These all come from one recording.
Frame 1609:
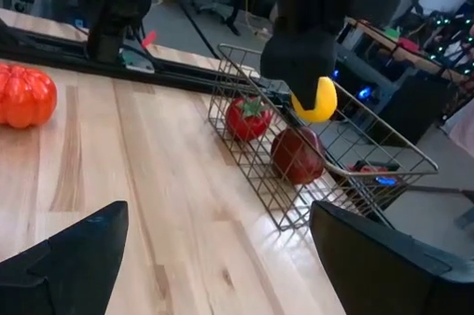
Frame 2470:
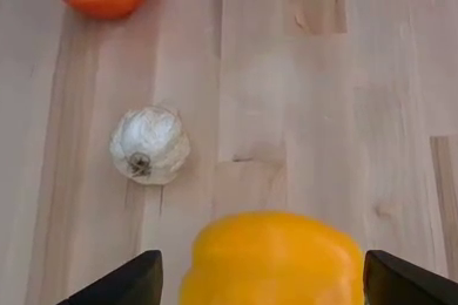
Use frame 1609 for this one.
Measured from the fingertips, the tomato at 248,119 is 369 mm away.
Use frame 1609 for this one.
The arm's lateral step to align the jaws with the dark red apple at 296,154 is 126 mm right.
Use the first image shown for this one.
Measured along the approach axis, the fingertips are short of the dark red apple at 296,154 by 310 mm.
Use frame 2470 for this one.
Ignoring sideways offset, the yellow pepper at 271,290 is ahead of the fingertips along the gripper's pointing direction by 35 mm.
